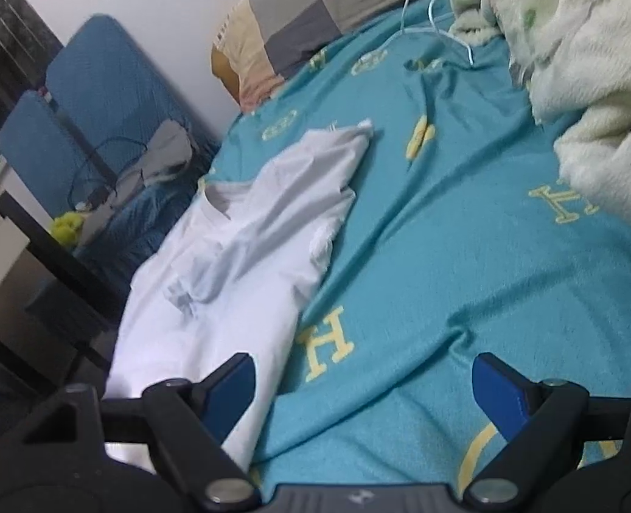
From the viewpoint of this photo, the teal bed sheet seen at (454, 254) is 11.7 inches away.
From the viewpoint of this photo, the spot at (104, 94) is 50.8 inches away.
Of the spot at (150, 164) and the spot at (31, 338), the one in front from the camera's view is the spot at (150, 164).
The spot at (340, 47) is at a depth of 32.5 inches.
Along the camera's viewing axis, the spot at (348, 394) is 10.3 inches out.
